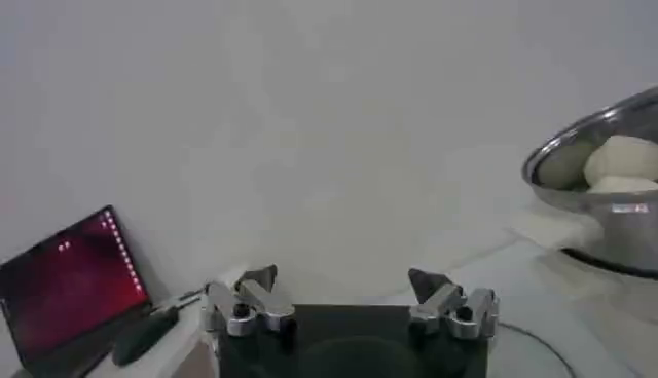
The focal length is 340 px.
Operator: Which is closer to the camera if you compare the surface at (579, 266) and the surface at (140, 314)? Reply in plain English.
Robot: Weighing the surface at (579, 266) against the surface at (140, 314) for camera distance, the nearer is the surface at (579, 266).
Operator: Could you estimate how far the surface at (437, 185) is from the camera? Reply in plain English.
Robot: From the viewpoint of this photo, the surface at (437, 185) is 66.0cm away.
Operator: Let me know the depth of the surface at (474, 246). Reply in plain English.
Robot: The surface at (474, 246) appears at a camera distance of 67.8cm.
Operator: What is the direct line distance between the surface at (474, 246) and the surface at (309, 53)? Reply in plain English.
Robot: The surface at (309, 53) lies at a distance from the surface at (474, 246) of about 49.5cm.
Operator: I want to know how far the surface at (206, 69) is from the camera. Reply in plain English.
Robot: The distance between the camera and the surface at (206, 69) comes out to 67.1cm.
